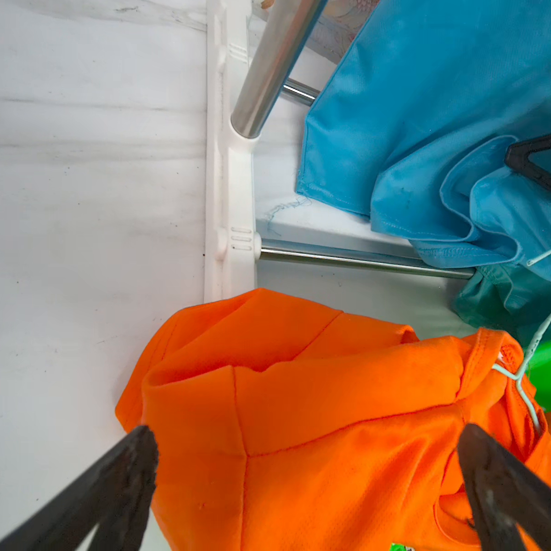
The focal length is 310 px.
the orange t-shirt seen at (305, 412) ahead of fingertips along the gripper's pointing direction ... 23 millimetres
